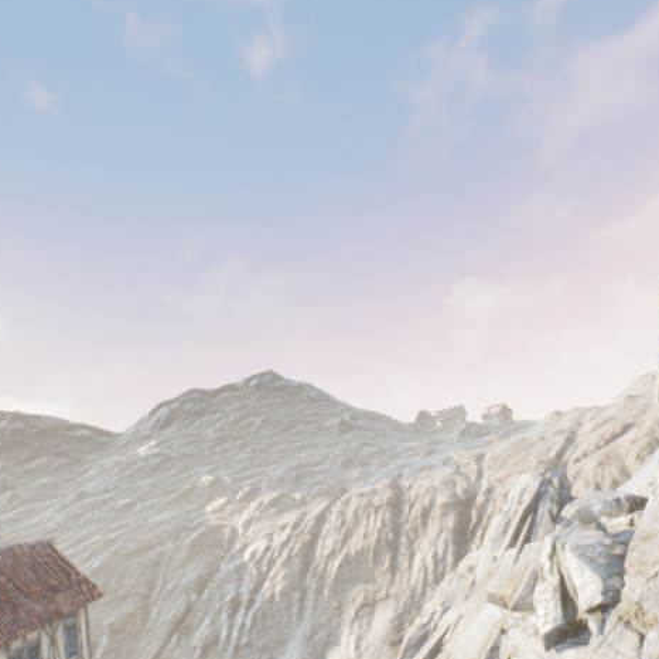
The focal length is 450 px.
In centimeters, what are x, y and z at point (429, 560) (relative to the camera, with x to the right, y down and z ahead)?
(853, 2016, 3720)

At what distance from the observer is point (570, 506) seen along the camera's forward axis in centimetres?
2592

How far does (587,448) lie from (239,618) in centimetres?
3639

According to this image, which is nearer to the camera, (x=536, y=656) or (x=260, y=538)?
(x=536, y=656)

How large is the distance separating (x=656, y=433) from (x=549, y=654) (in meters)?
26.6

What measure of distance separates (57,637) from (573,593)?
73.7 ft

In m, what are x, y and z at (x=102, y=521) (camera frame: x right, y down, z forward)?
(-34.15, 29.19, 64.25)

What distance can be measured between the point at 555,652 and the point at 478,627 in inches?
239

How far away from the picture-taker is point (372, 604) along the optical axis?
1386 inches

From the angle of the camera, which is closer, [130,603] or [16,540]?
[130,603]

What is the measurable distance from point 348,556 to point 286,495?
21.6m

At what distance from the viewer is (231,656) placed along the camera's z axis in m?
33.0

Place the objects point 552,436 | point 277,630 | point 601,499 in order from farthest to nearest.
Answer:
1. point 552,436
2. point 277,630
3. point 601,499

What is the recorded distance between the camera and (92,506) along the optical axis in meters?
69.7

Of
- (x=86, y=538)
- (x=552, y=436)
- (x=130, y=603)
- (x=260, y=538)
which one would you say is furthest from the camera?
(x=86, y=538)

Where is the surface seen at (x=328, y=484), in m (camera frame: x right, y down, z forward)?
(-0.19, 23.21, 64.25)

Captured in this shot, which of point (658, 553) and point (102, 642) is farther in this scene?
point (102, 642)

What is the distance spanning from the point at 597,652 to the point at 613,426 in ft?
112

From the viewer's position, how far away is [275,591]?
3926cm

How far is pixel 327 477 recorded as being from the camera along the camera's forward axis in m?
68.1

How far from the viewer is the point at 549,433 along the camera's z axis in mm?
55248

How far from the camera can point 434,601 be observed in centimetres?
3240

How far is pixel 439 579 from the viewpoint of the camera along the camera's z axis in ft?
115
